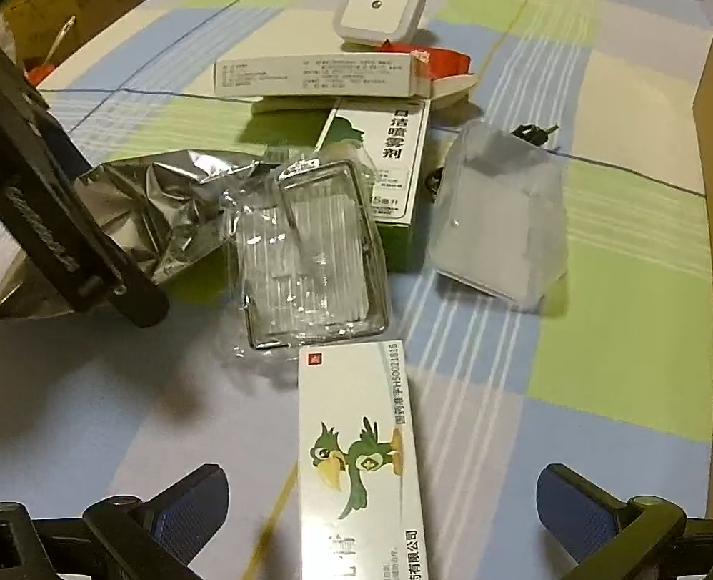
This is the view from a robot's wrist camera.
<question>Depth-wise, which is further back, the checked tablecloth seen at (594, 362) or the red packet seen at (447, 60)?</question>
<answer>red packet</answer>
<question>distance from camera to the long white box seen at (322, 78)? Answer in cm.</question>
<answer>28.8</answer>
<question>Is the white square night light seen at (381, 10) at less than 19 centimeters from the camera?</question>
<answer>nope</answer>
